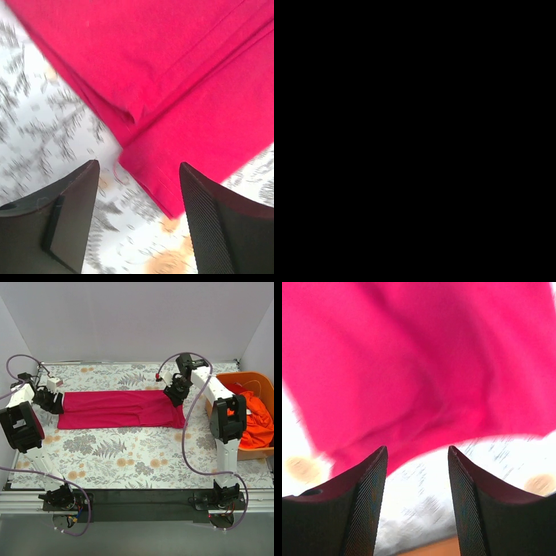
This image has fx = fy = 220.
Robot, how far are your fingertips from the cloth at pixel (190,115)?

approximately 7.2 centimetres

